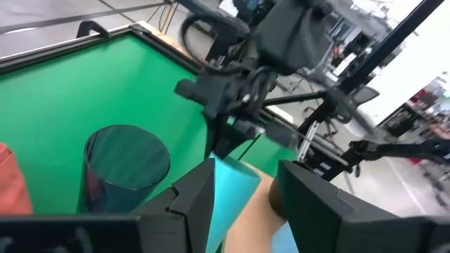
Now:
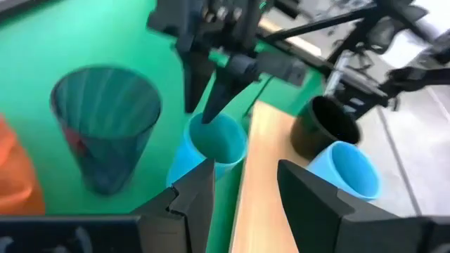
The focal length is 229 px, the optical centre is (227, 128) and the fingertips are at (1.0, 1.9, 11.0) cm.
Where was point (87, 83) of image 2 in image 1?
[110, 138]
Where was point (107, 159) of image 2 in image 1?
[118, 205]
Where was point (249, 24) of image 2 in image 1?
[257, 103]
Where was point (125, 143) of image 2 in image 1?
[136, 193]
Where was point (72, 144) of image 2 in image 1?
[91, 189]
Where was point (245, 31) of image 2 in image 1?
[255, 108]
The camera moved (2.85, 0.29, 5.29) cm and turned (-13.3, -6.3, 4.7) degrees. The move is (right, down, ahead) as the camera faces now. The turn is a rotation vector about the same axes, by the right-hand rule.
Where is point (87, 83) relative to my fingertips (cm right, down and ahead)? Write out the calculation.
Same point in image 1: (110, 138)
Lens distortion: small
Without the rotation = (110, 138) rotated by (13.3, 6.3, -4.7) degrees = (138, 93)
Shift in x = 138 - 87 = 51 px
Pixels from centre = 138 - 227 = -89 px
Depth = (focal length * move right - pixels from centre * move ahead) / shift = (229 * 2.85 - (-89) * 5.29) / 51 = (652.65 - (-470.81)) / 51 = 1123.46 / 51 = 22.0 cm
Right of the camera ~ -13.6 cm
Down from the camera ~ -4.4 cm
Offset = (right, down, depth) - fingertips = (-13.6, -4.4, 22.0) - (1.0, 1.9, 11.0) = (-14.6, -6.3, 11.0) cm
Between the fingers? no
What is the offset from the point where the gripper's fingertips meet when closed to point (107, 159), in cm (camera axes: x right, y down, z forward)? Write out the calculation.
Same point in image 1: (118, 205)
Lens distortion: small
Without the rotation = (118, 205) rotated by (13.3, 6.3, -4.7) degrees = (156, 154)
Shift in x = 156 - 107 = 49 px
Pixels from centre = 156 - 227 = -71 px
Depth = (focal length * move right - pixels from centre * move ahead) / shift = (229 * 2.85 - (-71) * 5.29) / 49 = (652.65 - (-375.59)) / 49 = 1028.24 / 49 = 21.0 cm
Right of the camera = (x - centre x) * depth / focal length = (107 - 227) * 21.0 / 229 = -11.0 cm
Down from the camera = (y - centre y) * depth / focal length = (159 - 128) * 21.0 / 229 = 2.8 cm
Offset = (right, down, depth) - fingertips = (-11.0, 2.8, 21.0) - (1.0, 1.9, 11.0) = (-12.0, 0.9, 10.0) cm
Between the fingers? no
